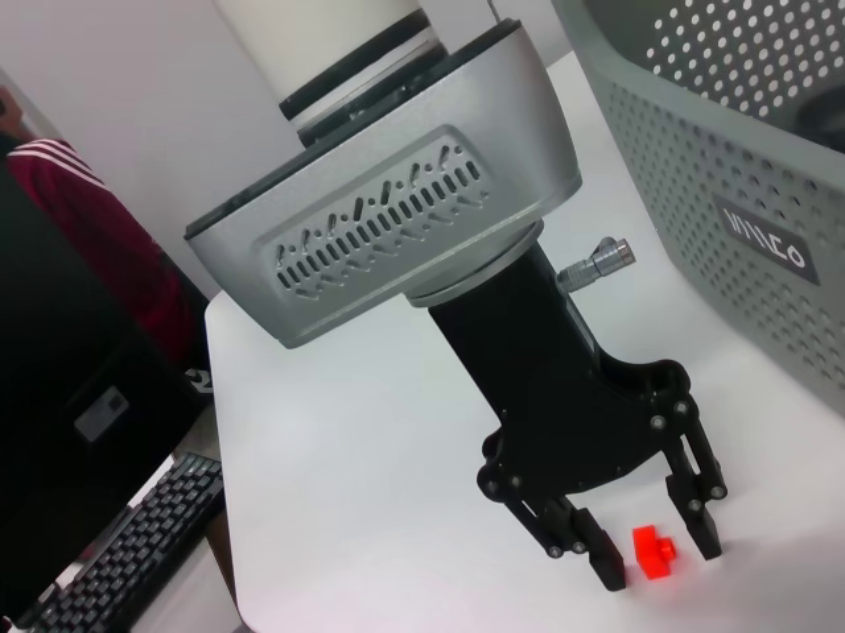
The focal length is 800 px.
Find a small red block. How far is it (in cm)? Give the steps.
Location: (654, 551)
Edge pixels: (649, 525), (661, 577)
Apparent span = √((661 - 649)² + (577 - 525)²) = 53 px
True span ≈ 2.0 cm
Distance from the camera = focal length · true span / apparent span = 800 · 2.0 / 53 = 30.2 cm
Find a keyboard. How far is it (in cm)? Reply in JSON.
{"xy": [120, 569], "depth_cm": 82.9}
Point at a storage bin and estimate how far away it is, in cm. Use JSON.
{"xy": [740, 158], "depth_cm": 26.8}
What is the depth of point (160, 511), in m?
0.867
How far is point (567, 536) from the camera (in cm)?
30.2
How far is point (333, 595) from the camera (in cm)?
40.9
